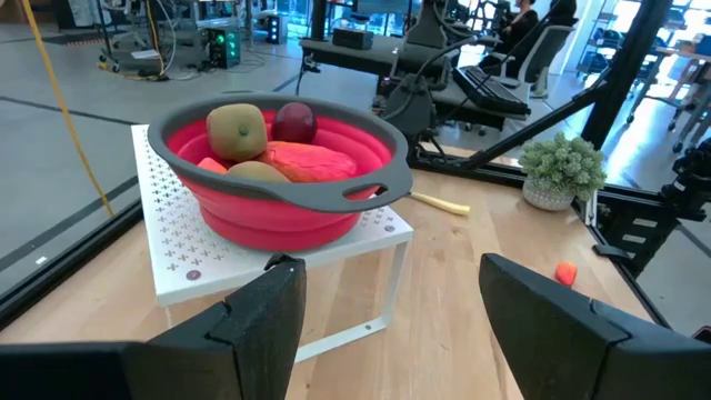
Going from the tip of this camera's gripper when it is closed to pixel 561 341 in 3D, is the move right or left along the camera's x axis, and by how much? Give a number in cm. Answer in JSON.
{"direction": "right", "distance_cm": 2.9}

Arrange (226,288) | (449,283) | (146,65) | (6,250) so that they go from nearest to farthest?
(226,288)
(449,283)
(6,250)
(146,65)

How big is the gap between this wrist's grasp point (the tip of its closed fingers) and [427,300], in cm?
36.5

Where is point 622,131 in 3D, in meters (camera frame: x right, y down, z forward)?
(3.021, -0.822, 4.064)

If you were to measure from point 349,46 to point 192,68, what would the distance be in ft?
13.265

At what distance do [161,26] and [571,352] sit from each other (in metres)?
5.219

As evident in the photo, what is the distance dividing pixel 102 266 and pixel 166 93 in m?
3.737

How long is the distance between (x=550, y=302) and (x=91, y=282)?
482mm

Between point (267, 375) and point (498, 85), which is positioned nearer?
point (267, 375)

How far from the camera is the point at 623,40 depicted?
633 millimetres

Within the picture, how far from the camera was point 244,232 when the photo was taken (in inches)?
10.23

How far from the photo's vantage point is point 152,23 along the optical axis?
4.001 meters

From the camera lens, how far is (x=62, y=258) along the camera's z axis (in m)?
0.410

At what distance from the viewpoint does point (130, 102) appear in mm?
3258

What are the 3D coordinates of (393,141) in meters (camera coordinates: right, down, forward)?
(0.030, -0.053, 0.309)

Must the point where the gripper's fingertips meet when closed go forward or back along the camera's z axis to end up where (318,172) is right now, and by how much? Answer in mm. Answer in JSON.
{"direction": "forward", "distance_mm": 184}

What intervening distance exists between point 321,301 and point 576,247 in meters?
0.449

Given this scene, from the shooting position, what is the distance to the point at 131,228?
493 millimetres

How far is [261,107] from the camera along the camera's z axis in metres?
0.366

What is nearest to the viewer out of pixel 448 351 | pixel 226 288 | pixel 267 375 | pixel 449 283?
pixel 267 375

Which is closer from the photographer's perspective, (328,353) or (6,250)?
(328,353)

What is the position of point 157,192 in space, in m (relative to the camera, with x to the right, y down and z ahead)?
(-0.188, -0.010, 0.335)

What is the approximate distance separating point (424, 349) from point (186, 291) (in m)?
0.257

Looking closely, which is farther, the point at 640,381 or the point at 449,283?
the point at 449,283

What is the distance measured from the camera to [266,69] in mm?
4884

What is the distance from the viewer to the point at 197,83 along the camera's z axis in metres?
3.996

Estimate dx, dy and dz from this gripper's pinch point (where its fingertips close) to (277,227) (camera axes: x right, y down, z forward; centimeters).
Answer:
(-6.7, -0.3, 14.1)
